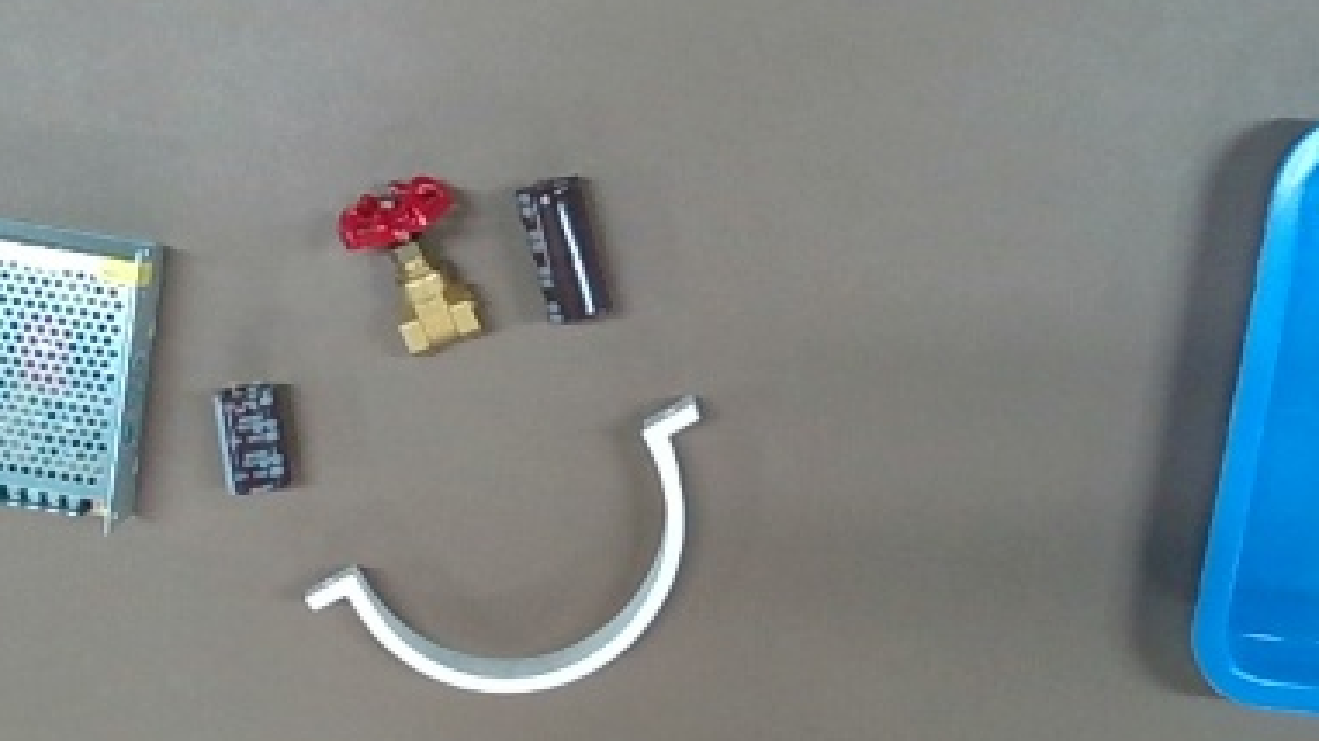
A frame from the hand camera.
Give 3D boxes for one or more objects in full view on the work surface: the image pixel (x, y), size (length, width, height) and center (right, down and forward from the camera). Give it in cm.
- white curved handle: [472, 673], [19.5, 9.5, 2.5], [-5.4, 9.5, 61.6] cm

